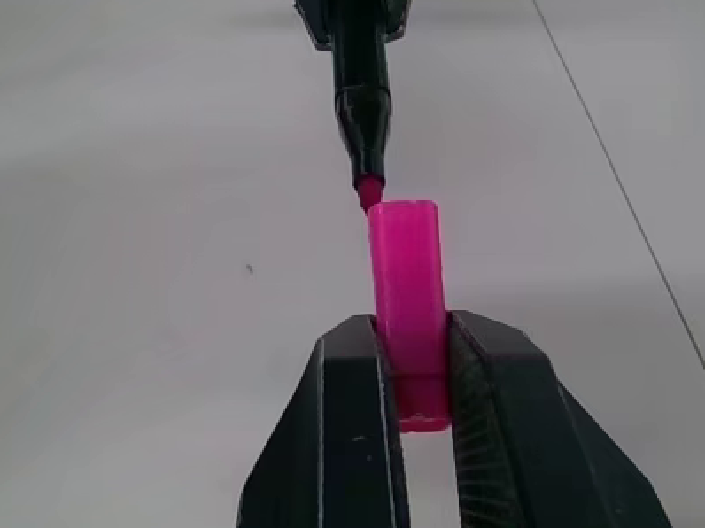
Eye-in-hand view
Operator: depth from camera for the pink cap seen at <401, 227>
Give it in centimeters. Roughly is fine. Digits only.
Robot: 10
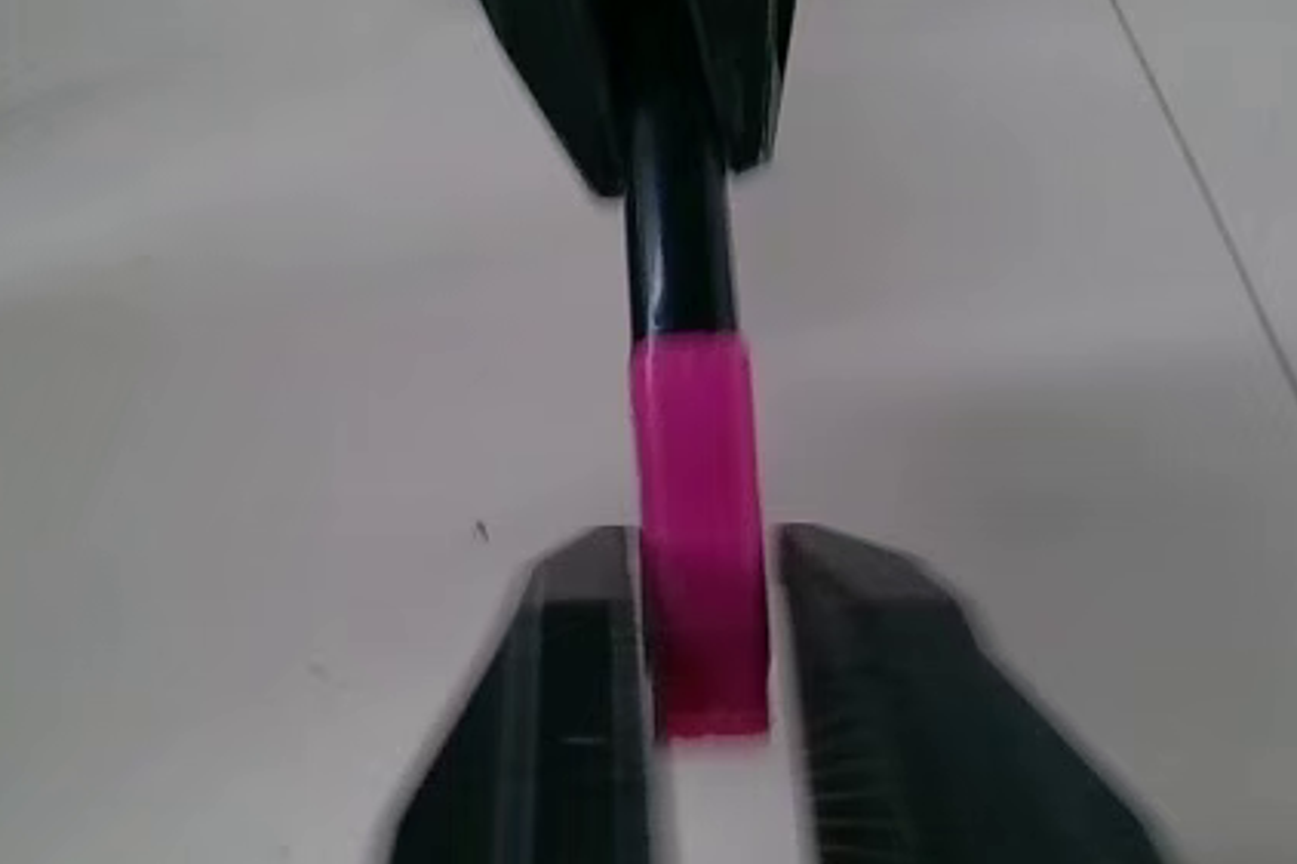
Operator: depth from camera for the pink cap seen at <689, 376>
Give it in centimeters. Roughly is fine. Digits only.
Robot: 10
